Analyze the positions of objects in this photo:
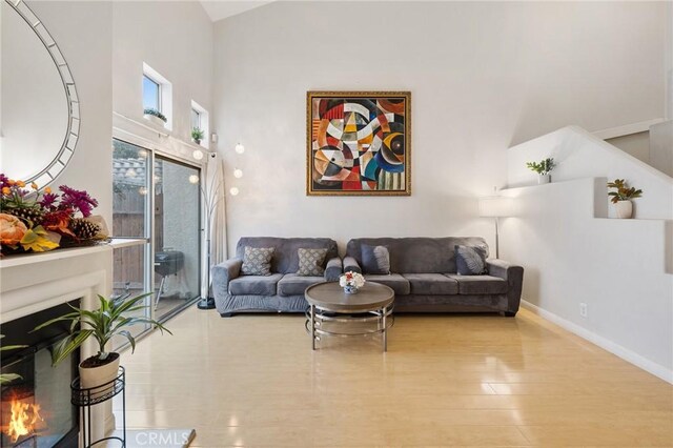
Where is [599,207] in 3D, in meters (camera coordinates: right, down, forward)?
(2.63, -0.16, 3.02)

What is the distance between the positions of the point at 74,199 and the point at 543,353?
3589mm

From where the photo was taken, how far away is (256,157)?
15.1 feet

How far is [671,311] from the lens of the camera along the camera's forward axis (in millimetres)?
2320

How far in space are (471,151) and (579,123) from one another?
1.68 meters

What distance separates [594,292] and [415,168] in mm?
2583

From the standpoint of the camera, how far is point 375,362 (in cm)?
258

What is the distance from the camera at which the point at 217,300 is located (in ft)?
12.1

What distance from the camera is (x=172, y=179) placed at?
379 centimetres

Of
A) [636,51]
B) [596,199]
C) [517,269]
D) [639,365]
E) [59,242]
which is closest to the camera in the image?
[59,242]

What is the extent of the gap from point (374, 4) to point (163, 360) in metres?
5.25

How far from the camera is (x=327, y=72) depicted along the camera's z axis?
4566 millimetres

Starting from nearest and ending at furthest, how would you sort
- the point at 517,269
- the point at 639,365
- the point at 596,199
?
the point at 639,365, the point at 596,199, the point at 517,269

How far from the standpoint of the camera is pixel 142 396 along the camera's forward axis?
2.12m

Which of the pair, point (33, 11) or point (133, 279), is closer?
point (33, 11)

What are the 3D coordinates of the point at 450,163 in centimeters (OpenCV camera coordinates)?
(174, -92, 460)

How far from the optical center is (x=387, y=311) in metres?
3.01

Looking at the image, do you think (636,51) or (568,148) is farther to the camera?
(636,51)

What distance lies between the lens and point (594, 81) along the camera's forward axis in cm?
454

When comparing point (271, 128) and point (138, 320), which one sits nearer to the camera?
point (138, 320)

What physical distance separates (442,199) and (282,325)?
9.63ft

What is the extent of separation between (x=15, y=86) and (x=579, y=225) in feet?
14.4

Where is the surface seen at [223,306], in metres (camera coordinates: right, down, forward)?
(-1.38, 1.01, 3.68)
